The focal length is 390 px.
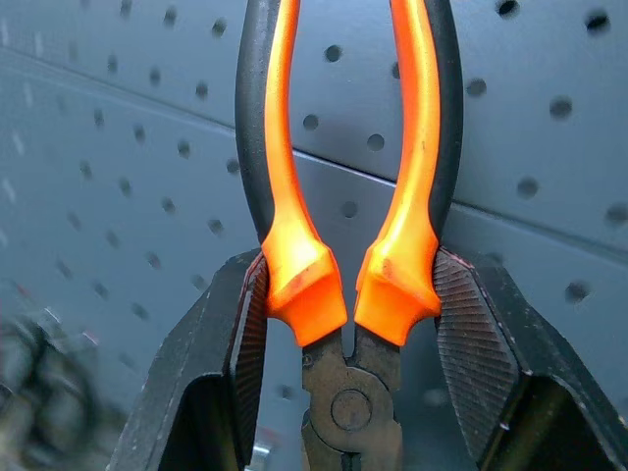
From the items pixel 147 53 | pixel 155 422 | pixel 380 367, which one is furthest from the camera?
pixel 147 53

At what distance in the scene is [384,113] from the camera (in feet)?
0.451

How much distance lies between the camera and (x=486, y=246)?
0.427ft

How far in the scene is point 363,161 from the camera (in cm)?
14.1

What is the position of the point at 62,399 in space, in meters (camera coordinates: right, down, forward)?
(-0.112, 0.076, 0.173)

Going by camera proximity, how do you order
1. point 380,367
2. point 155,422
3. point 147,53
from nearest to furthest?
point 155,422
point 380,367
point 147,53

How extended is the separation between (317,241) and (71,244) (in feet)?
0.528

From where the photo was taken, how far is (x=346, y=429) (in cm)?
8.3

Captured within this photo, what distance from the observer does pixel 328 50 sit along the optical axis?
0.468 feet

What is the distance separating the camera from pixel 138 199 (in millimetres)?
174

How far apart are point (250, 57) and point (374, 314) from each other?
0.061 metres

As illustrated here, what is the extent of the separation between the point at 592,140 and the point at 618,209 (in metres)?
0.022

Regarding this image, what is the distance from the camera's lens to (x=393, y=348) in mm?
84

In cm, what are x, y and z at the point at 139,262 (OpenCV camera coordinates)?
(-7.7, 1.4, 17.6)

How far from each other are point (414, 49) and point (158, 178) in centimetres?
12.5

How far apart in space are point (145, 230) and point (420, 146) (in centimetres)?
13.4

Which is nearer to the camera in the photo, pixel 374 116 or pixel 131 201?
pixel 374 116

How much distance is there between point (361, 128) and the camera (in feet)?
0.461

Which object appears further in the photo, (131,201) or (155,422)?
(131,201)

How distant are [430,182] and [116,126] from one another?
0.502 ft

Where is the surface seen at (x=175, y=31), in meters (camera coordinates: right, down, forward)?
(-0.057, -0.085, 0.163)

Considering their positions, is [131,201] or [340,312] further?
[131,201]

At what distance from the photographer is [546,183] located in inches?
4.82
